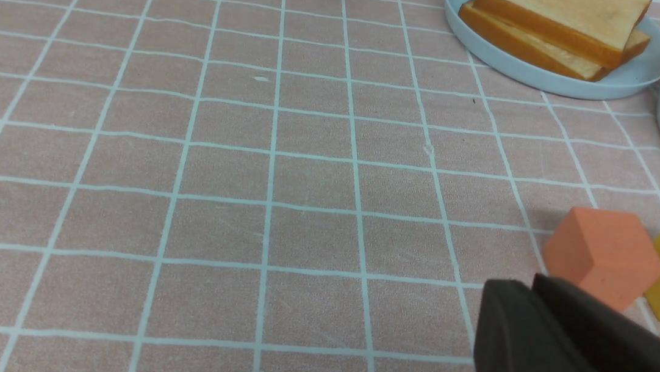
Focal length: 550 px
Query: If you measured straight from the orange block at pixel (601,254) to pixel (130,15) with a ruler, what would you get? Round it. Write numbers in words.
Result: thirteen inches
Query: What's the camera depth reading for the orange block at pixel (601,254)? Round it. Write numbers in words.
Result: ten inches
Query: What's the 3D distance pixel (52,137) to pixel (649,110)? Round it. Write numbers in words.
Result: sixteen inches
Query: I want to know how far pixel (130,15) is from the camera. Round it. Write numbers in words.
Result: fifteen inches
